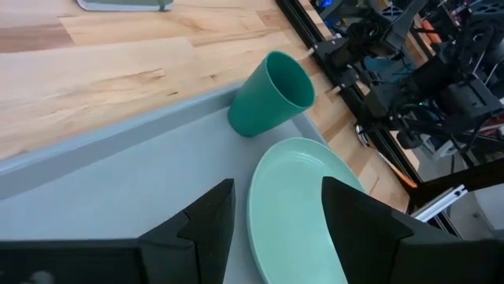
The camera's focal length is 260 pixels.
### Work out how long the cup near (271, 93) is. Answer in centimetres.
Approximately 11.9 cm.

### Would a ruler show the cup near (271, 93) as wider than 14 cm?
no

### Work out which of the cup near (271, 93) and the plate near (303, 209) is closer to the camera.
Looks like the cup.

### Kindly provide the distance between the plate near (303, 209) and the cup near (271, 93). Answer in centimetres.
About 17.3 cm.

